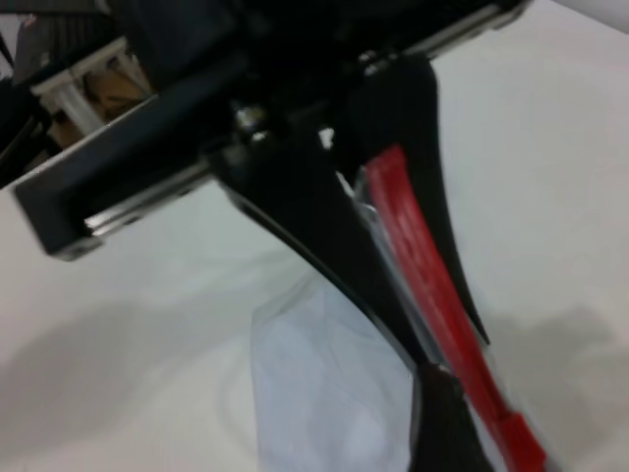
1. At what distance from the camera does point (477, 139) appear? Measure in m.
Approx. 0.418m
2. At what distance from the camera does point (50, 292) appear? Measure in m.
Approx. 0.508m
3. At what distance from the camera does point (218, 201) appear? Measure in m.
Approx. 0.495m
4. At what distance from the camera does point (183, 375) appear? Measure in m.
Approx. 0.390m
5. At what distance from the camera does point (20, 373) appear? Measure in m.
Approx. 0.458m
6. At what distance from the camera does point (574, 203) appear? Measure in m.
Approx. 0.352m
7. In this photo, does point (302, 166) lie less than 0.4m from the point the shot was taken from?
Yep
